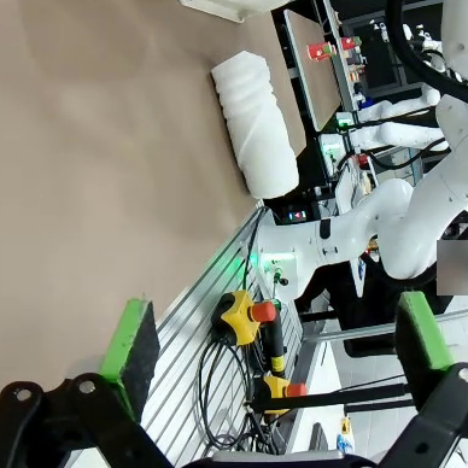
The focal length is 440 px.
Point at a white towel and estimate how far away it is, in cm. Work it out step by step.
Location: (257, 124)
Endpoints: (233, 57), (280, 196)
Span in the image = sqrt((280 - 233)**2 + (196 - 57)**2) = 147 px
Physical span ~ 20.9 cm
Depth = focal length * physical span / span in the image = 440 * 20.9 / 147 = 62.6 cm
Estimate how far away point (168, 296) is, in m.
0.41
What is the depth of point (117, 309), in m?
0.33
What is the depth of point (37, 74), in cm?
29.4
